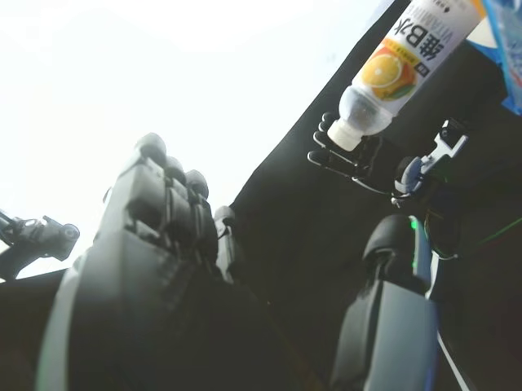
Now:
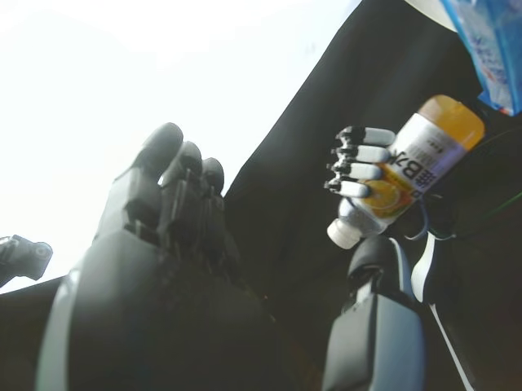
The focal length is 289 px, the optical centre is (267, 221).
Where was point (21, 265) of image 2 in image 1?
[50, 244]
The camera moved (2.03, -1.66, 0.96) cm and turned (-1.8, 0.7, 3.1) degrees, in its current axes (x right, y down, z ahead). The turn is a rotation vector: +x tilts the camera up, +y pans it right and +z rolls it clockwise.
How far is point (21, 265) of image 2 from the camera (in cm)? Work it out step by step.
Match in image 1: (50, 244)
Lens distortion: too large to triangulate
Depth ≈ 28.4 cm
